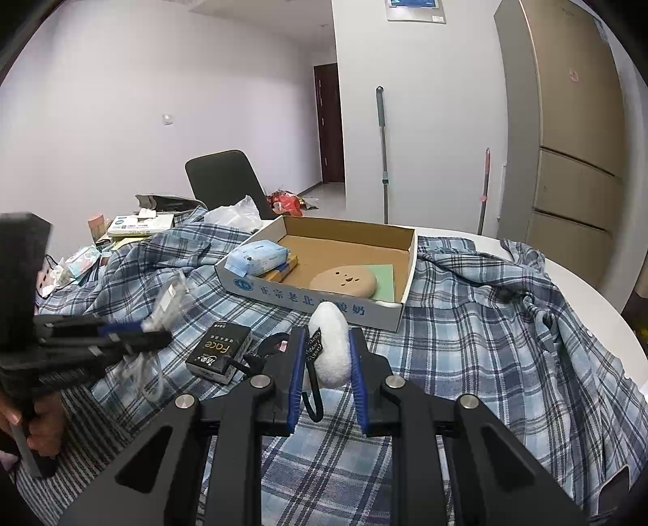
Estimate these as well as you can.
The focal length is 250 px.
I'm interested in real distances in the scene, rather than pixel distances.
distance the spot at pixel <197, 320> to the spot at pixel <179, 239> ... 181mm.
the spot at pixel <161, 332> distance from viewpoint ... 155mm.
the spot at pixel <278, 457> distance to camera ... 140mm.
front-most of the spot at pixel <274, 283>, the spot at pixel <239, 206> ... The spot at pixel <274, 283>.
